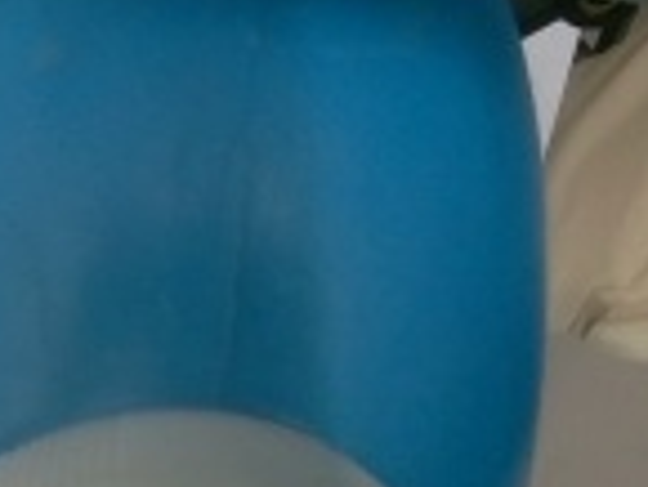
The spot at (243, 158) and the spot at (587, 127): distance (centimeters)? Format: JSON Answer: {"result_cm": 47.8}
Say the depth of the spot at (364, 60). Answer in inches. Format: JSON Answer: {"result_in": 3.3}
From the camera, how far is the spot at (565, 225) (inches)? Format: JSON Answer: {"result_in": 20.9}
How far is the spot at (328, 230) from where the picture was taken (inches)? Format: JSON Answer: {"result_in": 3.2}
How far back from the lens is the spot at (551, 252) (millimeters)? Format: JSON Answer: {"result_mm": 532}
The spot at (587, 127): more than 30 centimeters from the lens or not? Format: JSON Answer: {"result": true}
